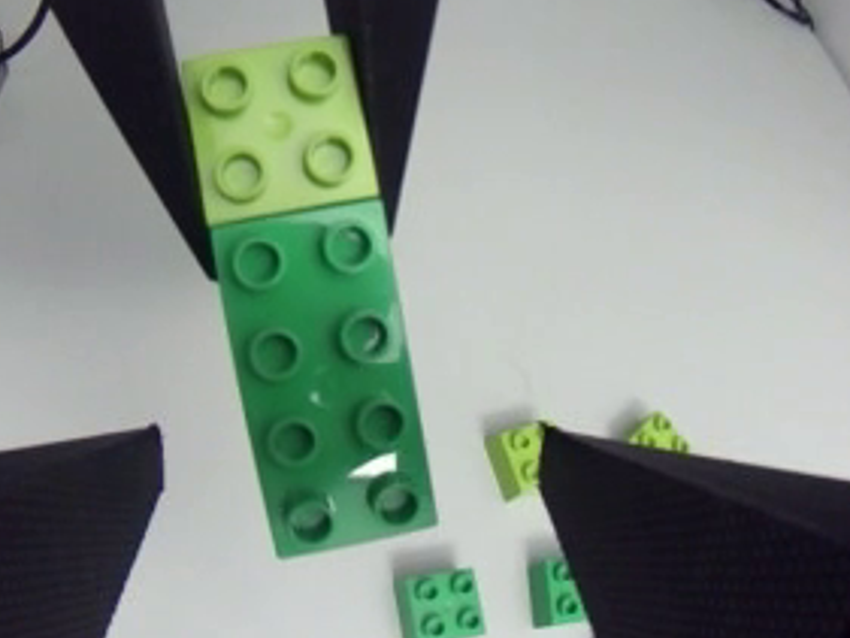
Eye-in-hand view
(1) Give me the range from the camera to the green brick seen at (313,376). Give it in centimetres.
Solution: Approximately 12.0 centimetres.
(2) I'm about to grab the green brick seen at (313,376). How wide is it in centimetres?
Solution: Approximately 3.0 centimetres.
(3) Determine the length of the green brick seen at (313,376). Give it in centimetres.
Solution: Approximately 6.1 centimetres.
